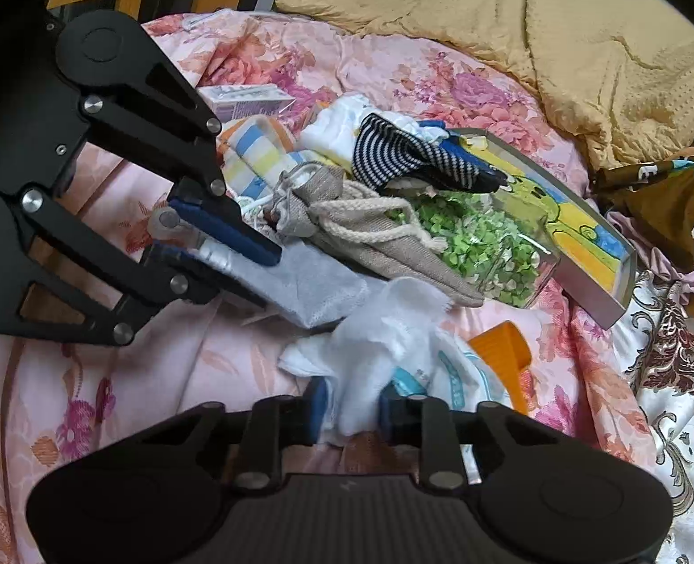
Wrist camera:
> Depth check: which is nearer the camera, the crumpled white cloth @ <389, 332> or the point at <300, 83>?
The crumpled white cloth @ <389, 332> is closer to the camera.
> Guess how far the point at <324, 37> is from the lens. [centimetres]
About 48 centimetres.
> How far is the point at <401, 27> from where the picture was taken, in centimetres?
Depth: 64 centimetres.
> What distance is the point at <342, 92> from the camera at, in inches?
Around 18 inches.
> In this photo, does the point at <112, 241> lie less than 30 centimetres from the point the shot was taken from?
yes
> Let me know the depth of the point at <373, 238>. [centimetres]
17 centimetres, roughly.
